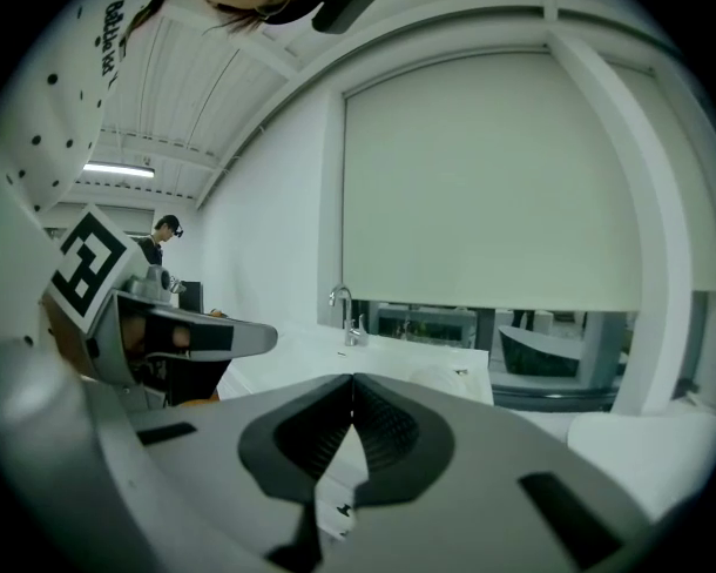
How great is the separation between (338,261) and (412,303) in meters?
0.488

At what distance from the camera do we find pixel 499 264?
0.595m

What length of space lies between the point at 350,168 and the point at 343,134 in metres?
0.330

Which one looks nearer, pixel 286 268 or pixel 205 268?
pixel 286 268

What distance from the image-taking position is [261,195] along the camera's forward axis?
1258 mm

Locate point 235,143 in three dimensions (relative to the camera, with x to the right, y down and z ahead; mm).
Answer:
(-1407, -1644, 1464)

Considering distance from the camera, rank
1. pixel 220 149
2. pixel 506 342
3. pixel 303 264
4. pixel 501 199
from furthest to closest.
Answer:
pixel 220 149 → pixel 506 342 → pixel 303 264 → pixel 501 199

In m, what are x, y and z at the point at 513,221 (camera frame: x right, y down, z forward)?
(0.618, -0.257, 0.553)

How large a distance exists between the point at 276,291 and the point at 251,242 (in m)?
0.575

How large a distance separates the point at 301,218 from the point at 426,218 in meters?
0.683

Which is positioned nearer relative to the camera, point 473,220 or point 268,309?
point 473,220

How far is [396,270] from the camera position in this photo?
2.758ft

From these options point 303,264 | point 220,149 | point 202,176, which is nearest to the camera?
point 303,264

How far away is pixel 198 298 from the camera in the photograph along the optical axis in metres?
2.499

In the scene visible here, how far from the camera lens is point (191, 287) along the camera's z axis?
2419mm

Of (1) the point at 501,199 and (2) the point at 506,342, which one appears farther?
(2) the point at 506,342

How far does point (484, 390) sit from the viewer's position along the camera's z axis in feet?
1.103

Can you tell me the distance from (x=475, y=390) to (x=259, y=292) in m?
1.368

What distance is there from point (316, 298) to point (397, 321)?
0.813m

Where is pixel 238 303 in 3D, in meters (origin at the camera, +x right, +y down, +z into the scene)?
(-1.129, 0.164, 1.497)

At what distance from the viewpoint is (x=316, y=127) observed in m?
0.916

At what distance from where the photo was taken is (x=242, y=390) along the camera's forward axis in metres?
0.363

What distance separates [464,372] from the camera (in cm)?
45.1
